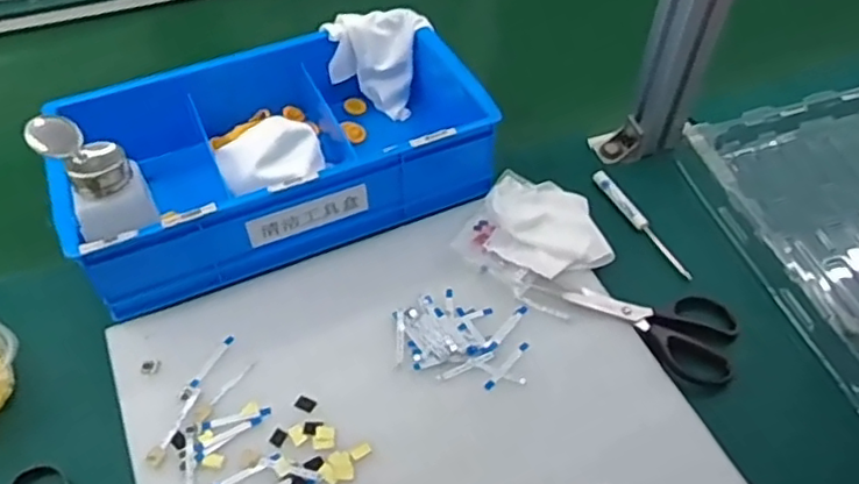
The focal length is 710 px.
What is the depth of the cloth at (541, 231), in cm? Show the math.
Edges: (485, 199), (614, 258)
Physical size ≈ 12.2 cm
Apparent size = √((614 - 485)² + (258 - 199)²) = 142 px
Depth = focal length × physical size / apparent size = 710 × 12.2 / 142 = 61.0 cm
